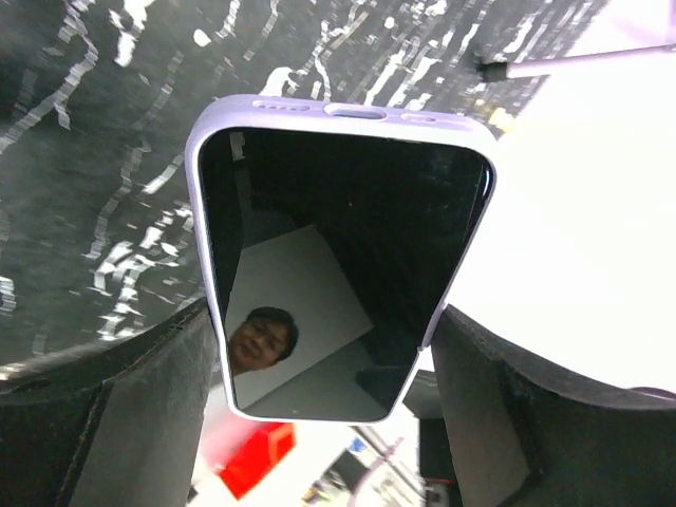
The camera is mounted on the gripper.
How far from the surface at (181, 217) is the surface at (251, 285) in centimeters? Round it. -> roughly 13 centimeters
How far off is the surface at (317, 484) from the surface at (186, 371) in centimeters? Round it. -> roughly 311 centimeters
what is distance of the surface at (453, 137) to the camera
[centimeters] Round it. -> roughly 9 centimeters
Tell which is farther away: the surface at (181, 217) or the surface at (196, 199). -> the surface at (181, 217)
Is the camera more than 160 centimeters away from the surface at (317, 484)? -> yes
